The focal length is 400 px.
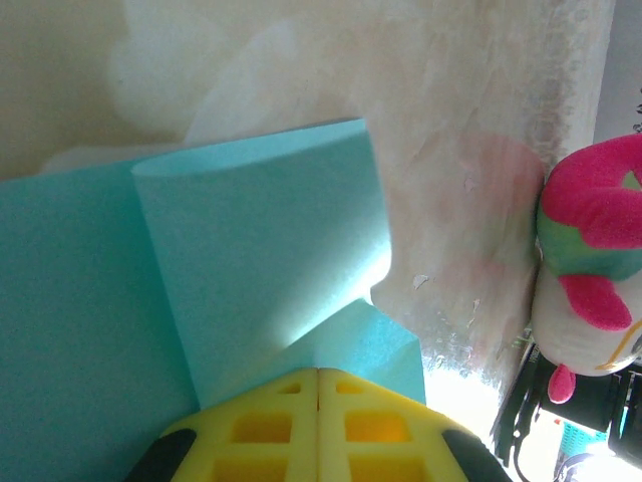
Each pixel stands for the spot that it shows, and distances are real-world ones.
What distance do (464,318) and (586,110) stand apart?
0.336 m

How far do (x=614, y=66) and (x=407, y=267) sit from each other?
562mm

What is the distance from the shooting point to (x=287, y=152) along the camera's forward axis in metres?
0.076

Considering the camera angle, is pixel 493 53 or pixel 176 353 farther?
pixel 493 53

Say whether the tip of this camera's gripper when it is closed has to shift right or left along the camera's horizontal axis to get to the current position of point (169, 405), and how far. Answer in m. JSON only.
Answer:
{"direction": "left", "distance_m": 0.026}

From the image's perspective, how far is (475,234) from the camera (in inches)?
7.32

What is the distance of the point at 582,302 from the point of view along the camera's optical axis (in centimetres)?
27.4

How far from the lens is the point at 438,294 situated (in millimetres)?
161

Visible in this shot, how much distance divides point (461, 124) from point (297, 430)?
0.127m

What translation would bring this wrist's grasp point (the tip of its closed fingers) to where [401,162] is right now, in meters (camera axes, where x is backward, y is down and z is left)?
(-0.023, -0.059, -0.025)

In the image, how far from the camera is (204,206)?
0.063m

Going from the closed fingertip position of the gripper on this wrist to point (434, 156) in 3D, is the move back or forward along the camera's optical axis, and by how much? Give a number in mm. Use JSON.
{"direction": "forward", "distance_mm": 41}

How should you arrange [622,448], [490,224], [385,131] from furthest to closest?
1. [622,448]
2. [490,224]
3. [385,131]

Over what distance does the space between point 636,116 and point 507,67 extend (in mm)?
477

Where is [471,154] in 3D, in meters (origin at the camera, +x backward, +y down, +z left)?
(-0.162, -0.037, -0.065)

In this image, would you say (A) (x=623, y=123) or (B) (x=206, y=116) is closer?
(B) (x=206, y=116)

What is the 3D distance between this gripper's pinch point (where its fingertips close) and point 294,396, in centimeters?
1.9

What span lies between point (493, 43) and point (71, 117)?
164 mm

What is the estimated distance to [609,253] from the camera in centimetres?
25.5

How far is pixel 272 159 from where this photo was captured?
0.240 ft

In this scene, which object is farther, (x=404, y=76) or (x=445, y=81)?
(x=445, y=81)

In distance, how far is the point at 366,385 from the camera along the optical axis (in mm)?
81

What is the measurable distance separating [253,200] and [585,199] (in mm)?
252

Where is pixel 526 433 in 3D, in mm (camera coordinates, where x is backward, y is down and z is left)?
(-348, 168, -189)

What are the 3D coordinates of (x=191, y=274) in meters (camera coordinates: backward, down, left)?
(-0.064, 0.005, 0.020)

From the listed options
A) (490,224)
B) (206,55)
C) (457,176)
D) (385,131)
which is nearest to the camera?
(206,55)

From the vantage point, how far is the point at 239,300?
7.2 cm
